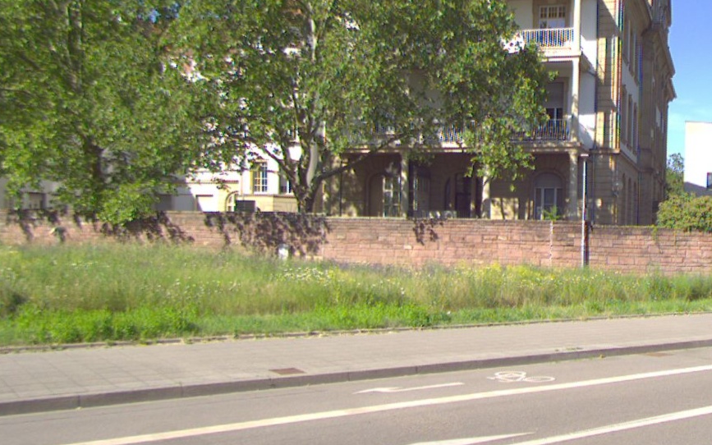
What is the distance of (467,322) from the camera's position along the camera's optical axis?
14.6 metres

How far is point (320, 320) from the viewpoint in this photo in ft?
44.4

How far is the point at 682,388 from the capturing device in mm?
8986

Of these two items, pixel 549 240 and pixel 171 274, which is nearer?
pixel 171 274

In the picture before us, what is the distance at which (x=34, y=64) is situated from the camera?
129ft

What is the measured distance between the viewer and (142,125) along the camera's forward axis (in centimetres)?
2983

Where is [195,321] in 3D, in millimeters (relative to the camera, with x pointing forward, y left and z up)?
(12522, 2297, -1409)

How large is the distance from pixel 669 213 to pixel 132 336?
22.6 m

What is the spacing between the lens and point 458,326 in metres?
14.3

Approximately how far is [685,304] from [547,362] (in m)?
8.39

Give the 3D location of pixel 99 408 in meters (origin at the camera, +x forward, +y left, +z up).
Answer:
(8.30, 2.40, -1.73)

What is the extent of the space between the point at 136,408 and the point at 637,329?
9388 mm

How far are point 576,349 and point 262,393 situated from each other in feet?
17.4

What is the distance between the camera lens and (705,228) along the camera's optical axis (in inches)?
1111

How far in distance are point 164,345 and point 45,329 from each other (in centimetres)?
147

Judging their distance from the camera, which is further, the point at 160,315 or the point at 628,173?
the point at 628,173

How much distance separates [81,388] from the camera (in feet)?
28.6

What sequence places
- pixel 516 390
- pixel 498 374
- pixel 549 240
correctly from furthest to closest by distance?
1. pixel 549 240
2. pixel 498 374
3. pixel 516 390

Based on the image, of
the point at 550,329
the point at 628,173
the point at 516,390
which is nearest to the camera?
the point at 516,390

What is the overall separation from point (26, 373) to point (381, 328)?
5.74m

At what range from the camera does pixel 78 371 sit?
9689 millimetres

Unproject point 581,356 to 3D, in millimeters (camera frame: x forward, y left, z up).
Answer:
(11863, -3399, -1951)

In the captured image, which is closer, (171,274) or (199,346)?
(199,346)
